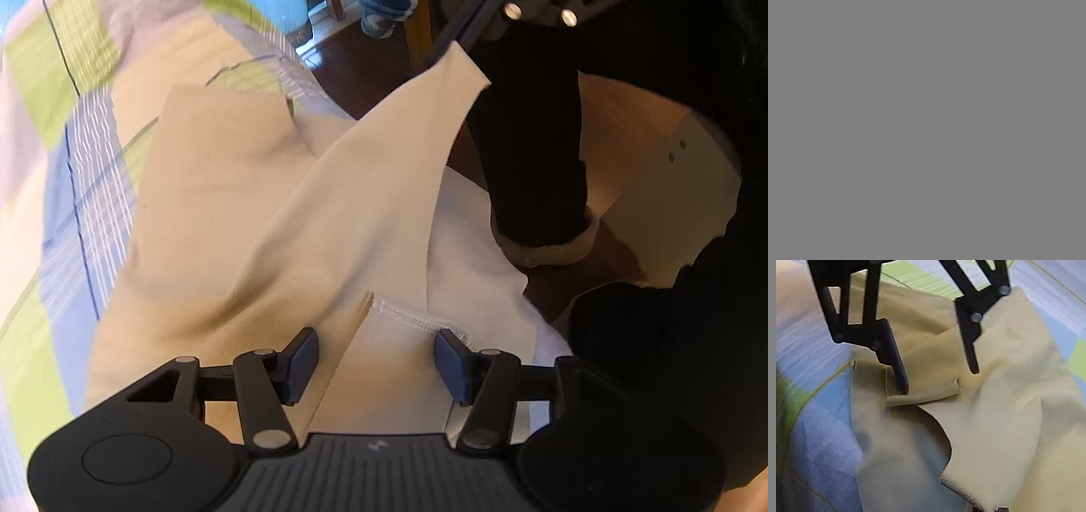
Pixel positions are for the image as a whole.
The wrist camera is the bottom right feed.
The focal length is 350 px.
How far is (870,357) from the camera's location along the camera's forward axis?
30.7 cm

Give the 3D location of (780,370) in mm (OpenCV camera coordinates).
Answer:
(-130, -17, 291)

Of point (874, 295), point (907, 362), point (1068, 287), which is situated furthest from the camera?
point (1068, 287)

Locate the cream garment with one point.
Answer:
(997, 418)

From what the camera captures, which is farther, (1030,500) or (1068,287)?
(1068,287)

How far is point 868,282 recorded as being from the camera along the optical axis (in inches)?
9.25

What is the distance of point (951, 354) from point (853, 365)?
0.290 ft

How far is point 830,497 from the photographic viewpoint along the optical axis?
0.266 meters

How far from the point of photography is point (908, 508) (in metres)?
0.237

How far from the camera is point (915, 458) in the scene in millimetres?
256

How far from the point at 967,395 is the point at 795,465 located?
0.496 feet

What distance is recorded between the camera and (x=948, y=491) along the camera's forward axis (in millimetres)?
244

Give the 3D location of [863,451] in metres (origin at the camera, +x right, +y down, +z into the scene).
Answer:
(-0.049, 0.046, 0.255)

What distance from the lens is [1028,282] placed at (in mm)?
614

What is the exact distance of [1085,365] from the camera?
48.9cm

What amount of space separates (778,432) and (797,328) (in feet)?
0.321

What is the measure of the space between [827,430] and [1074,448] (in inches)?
8.12
